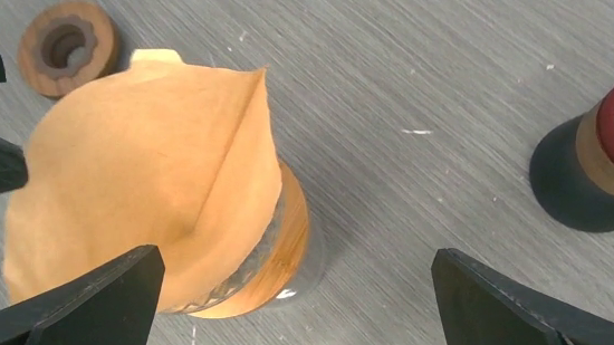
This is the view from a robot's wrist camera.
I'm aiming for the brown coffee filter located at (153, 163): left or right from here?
Left
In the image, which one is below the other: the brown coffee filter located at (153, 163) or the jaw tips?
The jaw tips
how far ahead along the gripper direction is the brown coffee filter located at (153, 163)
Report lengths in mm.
38 mm
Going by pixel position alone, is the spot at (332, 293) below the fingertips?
Yes
